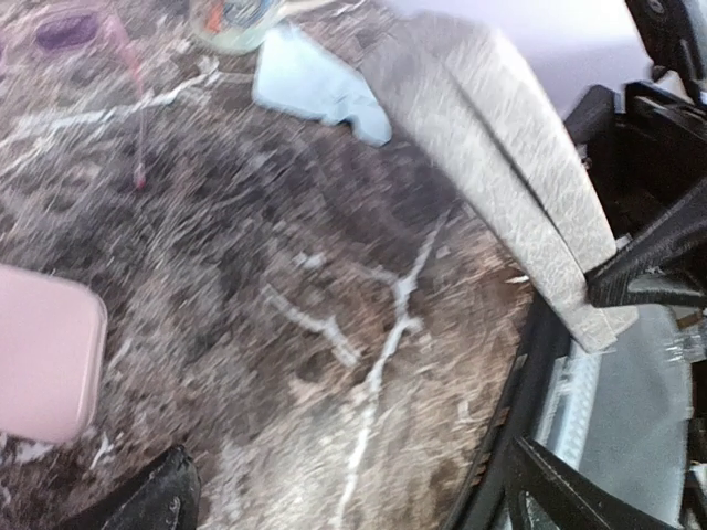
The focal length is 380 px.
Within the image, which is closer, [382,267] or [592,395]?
[382,267]

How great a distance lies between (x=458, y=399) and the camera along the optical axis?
24.1 cm

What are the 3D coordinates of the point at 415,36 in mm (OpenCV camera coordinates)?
(16, -52, 74)

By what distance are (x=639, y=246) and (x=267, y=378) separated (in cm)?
17.8

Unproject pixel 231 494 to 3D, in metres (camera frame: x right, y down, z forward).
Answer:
(-0.054, 0.109, 0.154)

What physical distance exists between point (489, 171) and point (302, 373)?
0.496ft

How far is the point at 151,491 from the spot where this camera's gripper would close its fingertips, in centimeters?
5.2

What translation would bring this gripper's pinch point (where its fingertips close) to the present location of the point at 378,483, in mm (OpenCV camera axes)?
(17, 68, 98)

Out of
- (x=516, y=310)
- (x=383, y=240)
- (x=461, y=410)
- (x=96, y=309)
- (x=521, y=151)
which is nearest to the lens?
(x=521, y=151)

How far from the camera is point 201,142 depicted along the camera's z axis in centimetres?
23.1

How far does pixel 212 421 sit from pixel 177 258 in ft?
0.287

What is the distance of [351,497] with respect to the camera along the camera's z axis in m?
0.180

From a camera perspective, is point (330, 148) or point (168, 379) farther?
point (330, 148)

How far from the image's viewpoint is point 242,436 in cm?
17.0

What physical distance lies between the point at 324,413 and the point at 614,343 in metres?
0.399

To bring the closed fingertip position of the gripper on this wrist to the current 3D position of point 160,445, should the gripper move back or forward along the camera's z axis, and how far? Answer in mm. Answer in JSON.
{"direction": "forward", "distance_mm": 57}

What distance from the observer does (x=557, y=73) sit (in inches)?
19.50

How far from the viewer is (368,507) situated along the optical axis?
18.1 centimetres

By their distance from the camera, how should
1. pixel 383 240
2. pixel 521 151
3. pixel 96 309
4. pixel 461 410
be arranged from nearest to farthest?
pixel 521 151
pixel 96 309
pixel 461 410
pixel 383 240

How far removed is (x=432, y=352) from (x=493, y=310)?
82 millimetres

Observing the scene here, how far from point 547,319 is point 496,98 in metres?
0.317

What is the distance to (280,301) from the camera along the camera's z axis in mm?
211

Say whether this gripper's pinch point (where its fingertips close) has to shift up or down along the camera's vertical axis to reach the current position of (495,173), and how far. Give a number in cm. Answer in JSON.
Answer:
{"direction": "up", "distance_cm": 7.7}

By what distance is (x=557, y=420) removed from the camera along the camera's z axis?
0.908 ft

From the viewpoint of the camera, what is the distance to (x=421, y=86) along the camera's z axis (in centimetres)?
7.3

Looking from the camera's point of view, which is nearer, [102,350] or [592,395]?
[102,350]

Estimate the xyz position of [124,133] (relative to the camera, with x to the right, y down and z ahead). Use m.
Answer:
(-0.141, -0.086, 0.206)
